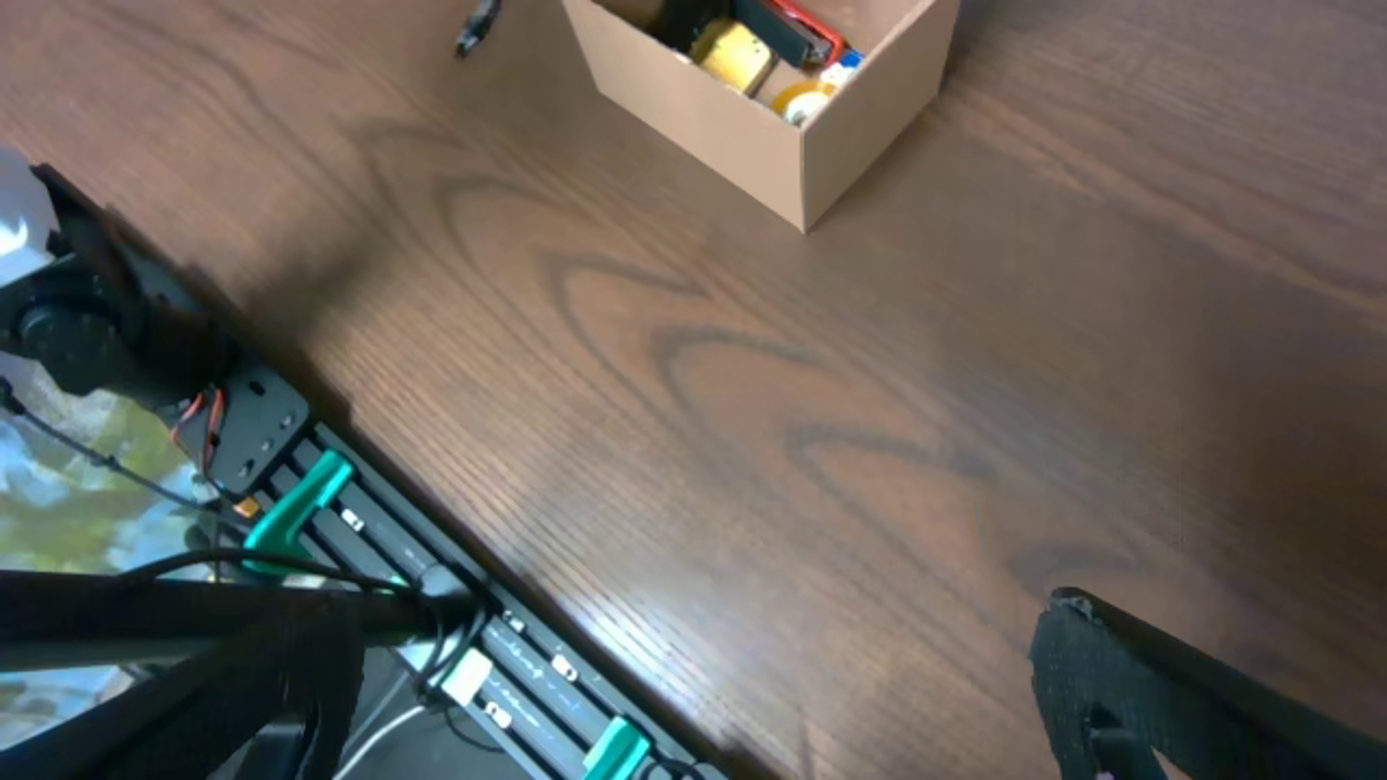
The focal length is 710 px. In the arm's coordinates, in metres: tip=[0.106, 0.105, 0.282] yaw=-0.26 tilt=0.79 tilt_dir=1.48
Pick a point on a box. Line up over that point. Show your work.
Box: pixel (792, 163)
Going straight down, the gripper lands at: (785, 643)
Offset right in the image ≈ 0.017 m
Offset up in the image ≈ 0.248 m
Image right, in the arm's axes = (cos(yaw), sin(yaw)) = (cos(-0.26), sin(-0.26)) = (0.966, -0.257)
Image up, in the arm's axes = (-sin(yaw), cos(yaw)) = (0.257, 0.966)
Move = offset right × image right + offset up × image up = 0.017 × (0.966, -0.257) + 0.248 × (0.257, 0.966) = (0.080, 0.235) m
New position = tip + move = (0.106, 0.105) + (0.080, 0.235) = (0.186, 0.340) m
Distance to move = √(0.080² + 0.235²) = 0.248 m
Already lined up (within 0.02 m)? 0.248 ≥ 0.02, so no
